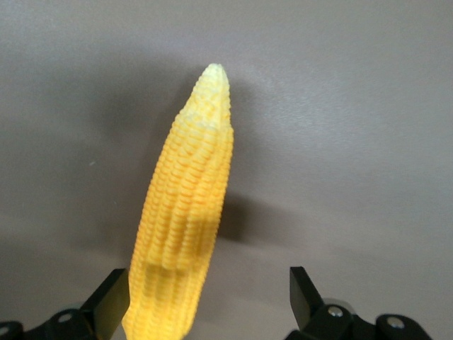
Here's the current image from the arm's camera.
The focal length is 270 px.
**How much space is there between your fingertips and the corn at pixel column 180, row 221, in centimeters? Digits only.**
3.9

